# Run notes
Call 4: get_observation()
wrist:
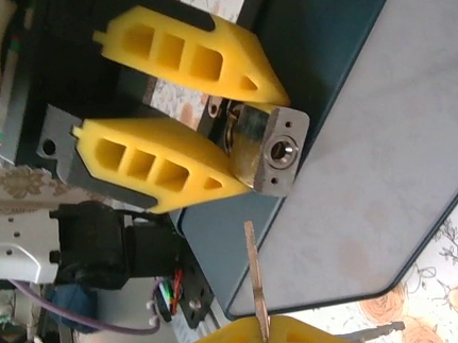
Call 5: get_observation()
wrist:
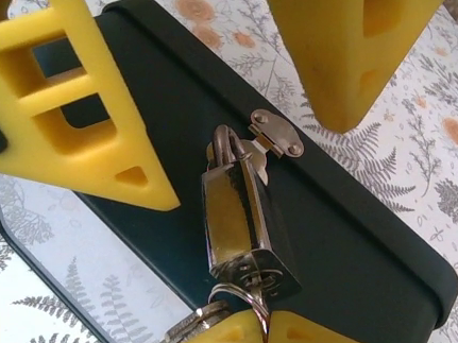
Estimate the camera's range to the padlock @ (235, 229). 93 millimeters
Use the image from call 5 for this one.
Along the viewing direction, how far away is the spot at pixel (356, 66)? 85 millimeters
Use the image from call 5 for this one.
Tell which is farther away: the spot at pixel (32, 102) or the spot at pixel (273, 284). the spot at pixel (273, 284)
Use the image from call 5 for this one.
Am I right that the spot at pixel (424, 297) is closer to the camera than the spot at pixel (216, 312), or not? nope
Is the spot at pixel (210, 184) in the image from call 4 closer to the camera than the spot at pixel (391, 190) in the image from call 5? yep
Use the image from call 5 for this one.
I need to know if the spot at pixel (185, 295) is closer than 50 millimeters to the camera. nope
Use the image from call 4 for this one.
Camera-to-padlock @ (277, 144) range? 137 millimeters
